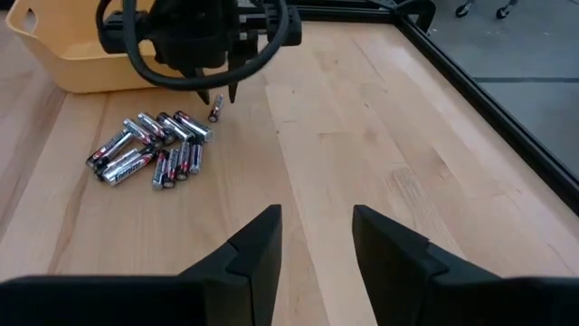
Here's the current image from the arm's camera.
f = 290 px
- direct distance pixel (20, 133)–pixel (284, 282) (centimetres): 29.9
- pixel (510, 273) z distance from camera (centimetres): 25.5
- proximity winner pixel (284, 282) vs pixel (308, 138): pixel (284, 282)
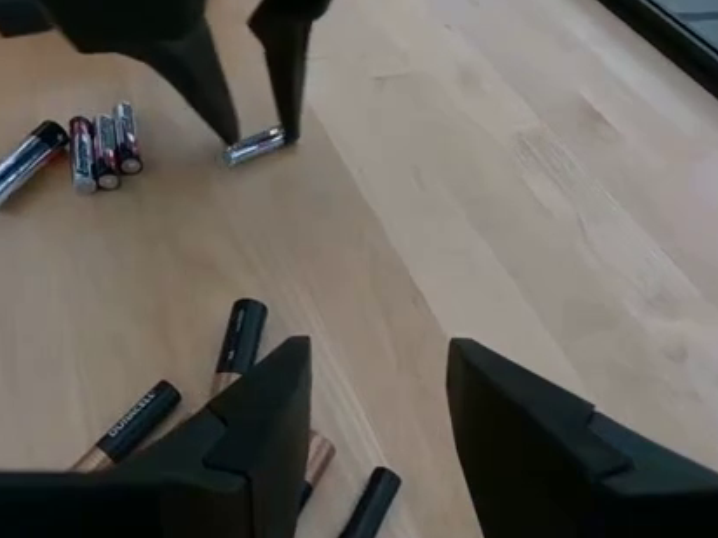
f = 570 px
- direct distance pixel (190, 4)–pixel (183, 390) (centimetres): 12.7
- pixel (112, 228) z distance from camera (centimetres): 23.4
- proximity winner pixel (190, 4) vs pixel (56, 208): pixel (190, 4)
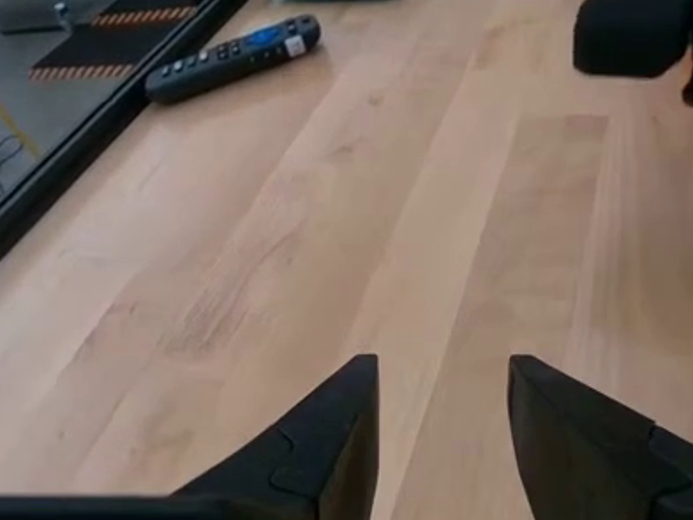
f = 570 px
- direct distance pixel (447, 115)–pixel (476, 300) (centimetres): 14.5
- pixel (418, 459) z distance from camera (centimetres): 20.4
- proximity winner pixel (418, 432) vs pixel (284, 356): pixel (418, 432)
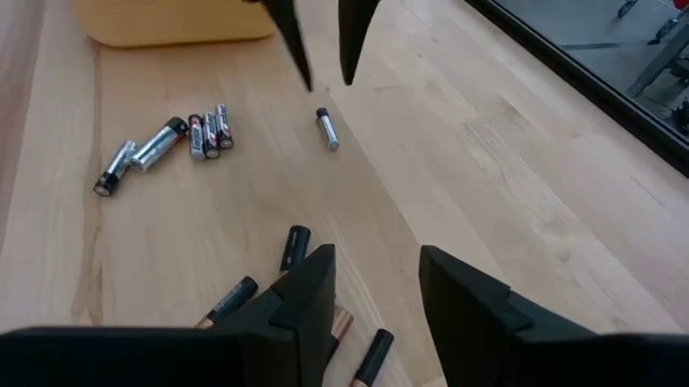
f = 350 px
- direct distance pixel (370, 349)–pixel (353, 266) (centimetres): 5.1
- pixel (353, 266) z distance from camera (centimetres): 21.7
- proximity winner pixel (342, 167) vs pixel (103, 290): pixel (103, 290)
